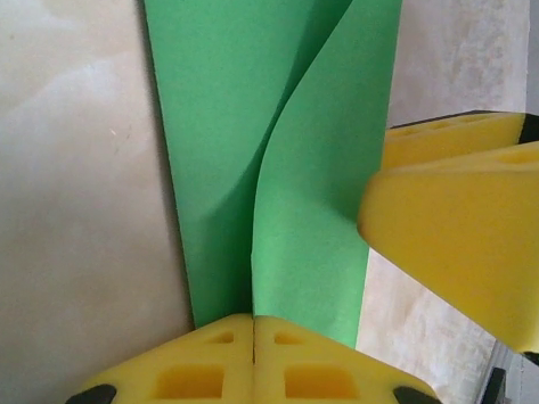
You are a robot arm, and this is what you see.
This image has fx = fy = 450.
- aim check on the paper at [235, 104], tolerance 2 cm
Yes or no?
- No
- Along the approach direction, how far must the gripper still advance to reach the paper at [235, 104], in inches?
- 0.7 in
